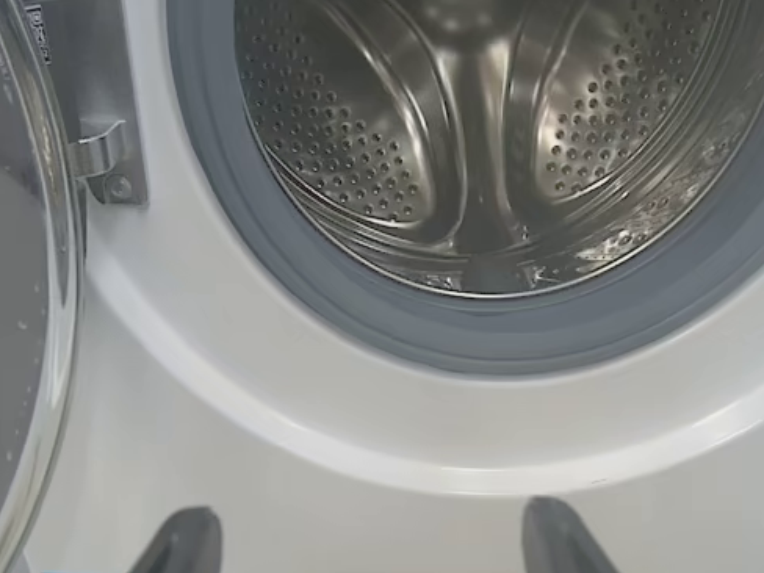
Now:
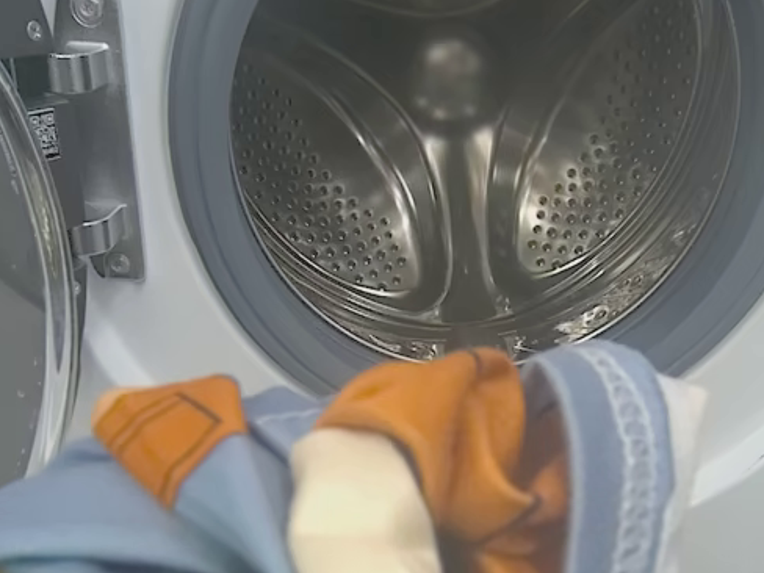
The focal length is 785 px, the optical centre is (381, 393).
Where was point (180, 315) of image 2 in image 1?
[190, 247]
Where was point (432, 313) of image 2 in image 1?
[446, 245]
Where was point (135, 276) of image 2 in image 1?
[137, 202]
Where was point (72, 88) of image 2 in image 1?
out of view
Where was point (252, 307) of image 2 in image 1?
[266, 235]
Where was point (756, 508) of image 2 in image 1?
out of view
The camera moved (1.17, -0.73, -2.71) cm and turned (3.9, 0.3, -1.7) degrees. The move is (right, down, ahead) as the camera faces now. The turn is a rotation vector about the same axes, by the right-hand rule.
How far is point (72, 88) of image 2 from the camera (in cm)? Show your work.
Match in image 1: out of view, so can't triangulate
Estimated depth ≈ 32.8 cm
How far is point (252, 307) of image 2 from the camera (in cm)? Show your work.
Match in image 1: (266, 235)
Lens distortion: small
Without the rotation = (266, 235) rotated by (-3.9, -0.3, 1.7) degrees = (267, 286)
Disparity in y = 286 - 307 = -21 px
Pixels from centre = 286 - 393 = -107 px
Depth = (focal length * move down - pixels from centre * move ahead) / disparity = (785 * (-0.73) - (-107) * (-2.71)) / (-21) = (-573.05 - 289.97) / (-21) = -863.02 / (-21) = 41.1 cm
